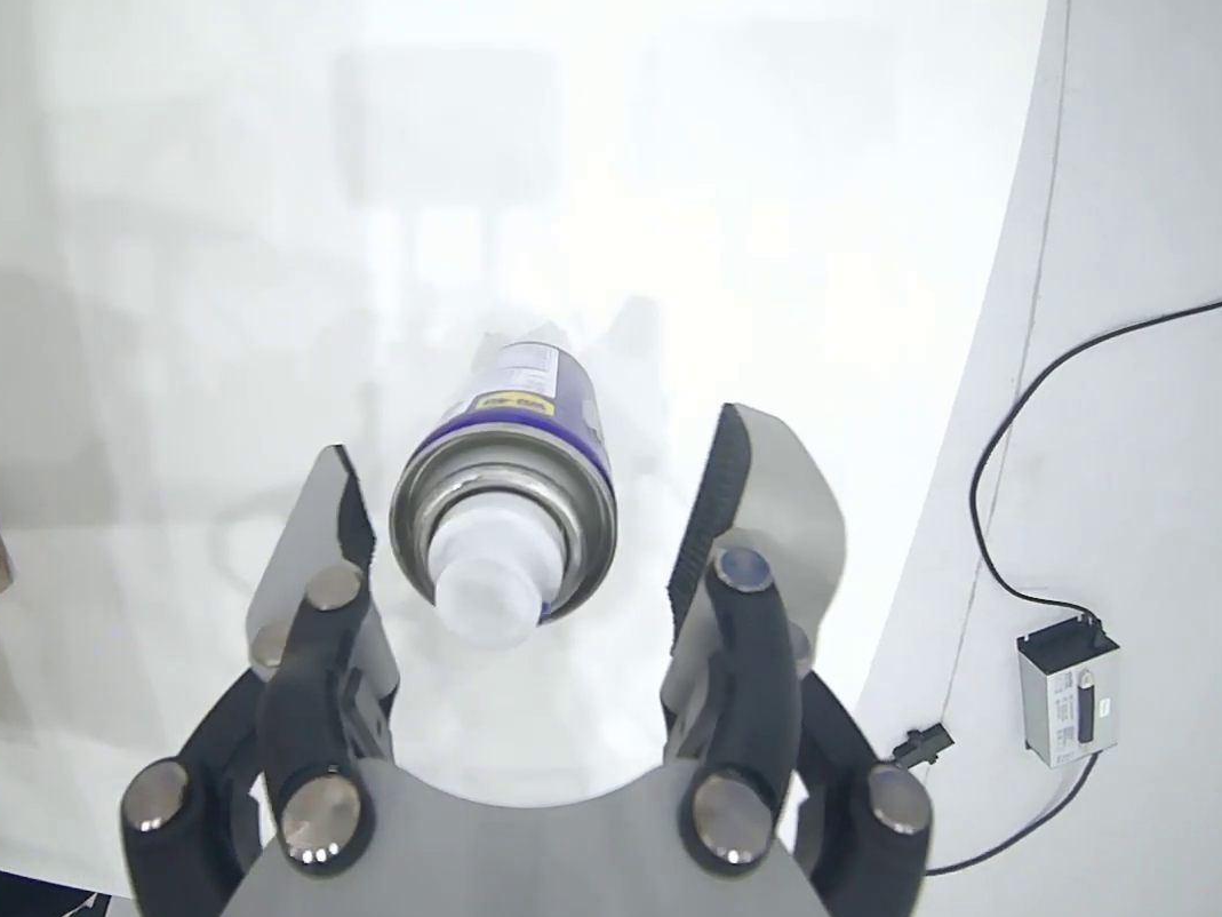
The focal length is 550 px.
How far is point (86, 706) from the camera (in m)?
0.245
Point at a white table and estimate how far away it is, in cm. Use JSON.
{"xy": [178, 100], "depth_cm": 16.2}
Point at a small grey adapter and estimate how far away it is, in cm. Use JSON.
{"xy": [1068, 685], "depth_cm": 78.5}
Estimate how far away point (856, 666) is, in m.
0.220
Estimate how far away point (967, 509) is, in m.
0.768
